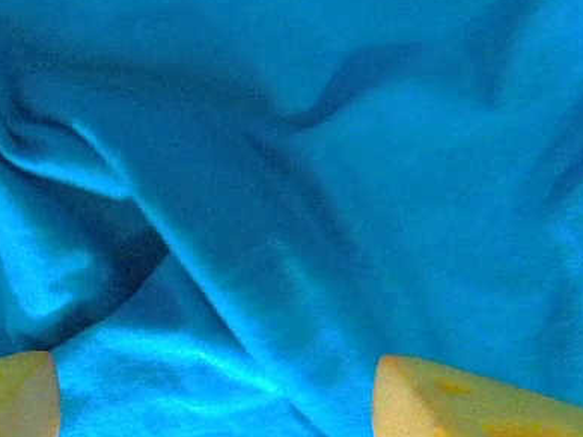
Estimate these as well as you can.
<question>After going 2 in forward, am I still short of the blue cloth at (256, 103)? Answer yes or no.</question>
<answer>Yes.</answer>
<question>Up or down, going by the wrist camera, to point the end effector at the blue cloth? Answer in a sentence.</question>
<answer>In image space, the end effector points at the blue cloth after moving up.</answer>
